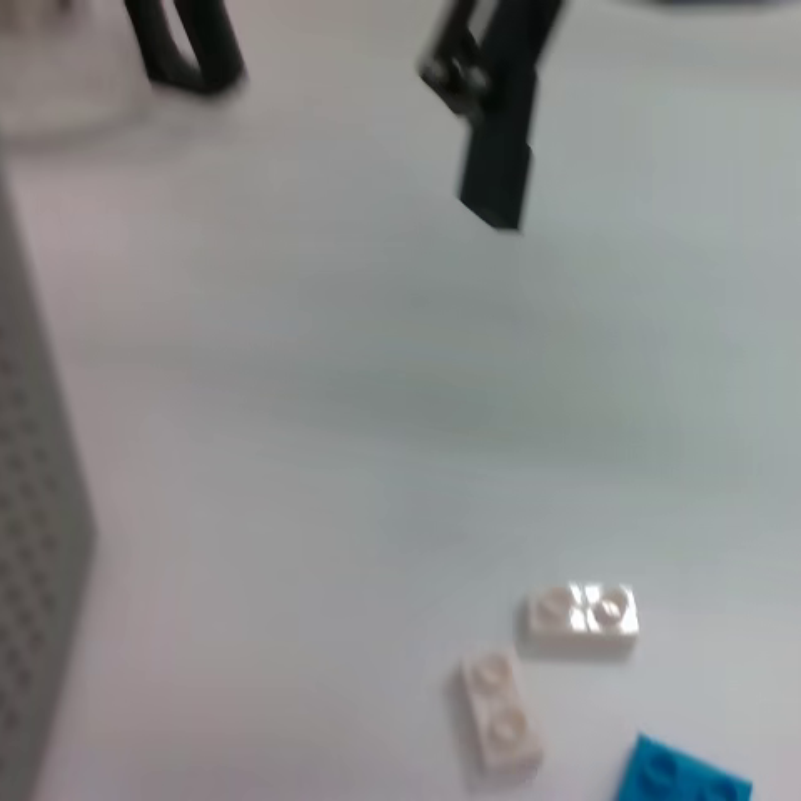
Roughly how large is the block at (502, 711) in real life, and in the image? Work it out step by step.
Physical span ≈ 3.0 cm
Edges: (489, 653), (515, 769)
Span in pixels = √((515 - 489)² + (769 - 653)²) = 119 px
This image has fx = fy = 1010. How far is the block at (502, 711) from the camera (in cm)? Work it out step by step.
Depth = focal length × physical span / span in pixels = 1010 × 3.0 / 119 = 25.5 cm
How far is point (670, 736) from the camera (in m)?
0.28
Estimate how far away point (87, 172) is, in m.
0.41
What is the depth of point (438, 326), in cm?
37.4
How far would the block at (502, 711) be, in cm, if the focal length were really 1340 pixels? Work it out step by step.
Depth = focal length × physical span / span in pixels = 1340 × 3.0 / 119 = 33.8 cm
